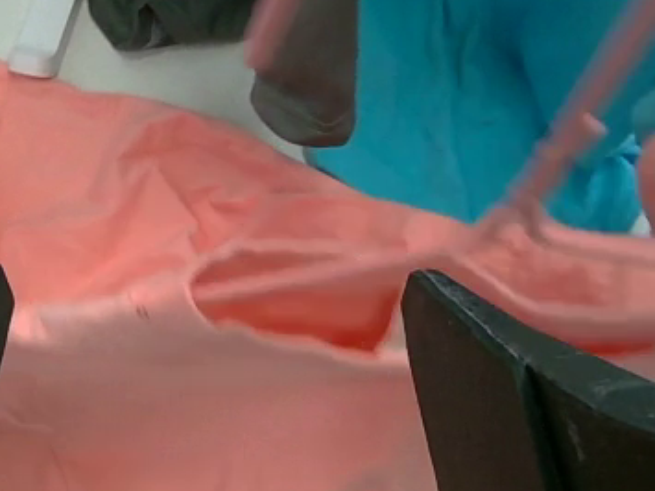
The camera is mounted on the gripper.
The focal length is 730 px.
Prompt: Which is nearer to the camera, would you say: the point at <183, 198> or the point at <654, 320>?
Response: Going with the point at <654, 320>.

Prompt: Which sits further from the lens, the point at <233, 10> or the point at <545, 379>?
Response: The point at <233, 10>, by depth.

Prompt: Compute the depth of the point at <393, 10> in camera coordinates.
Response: It's 21.5 inches away.

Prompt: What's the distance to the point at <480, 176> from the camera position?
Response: Maybe 20.9 inches.

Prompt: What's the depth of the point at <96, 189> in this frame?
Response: 18.3 inches or so.

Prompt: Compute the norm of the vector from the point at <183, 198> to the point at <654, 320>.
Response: About 12.4 inches apart.

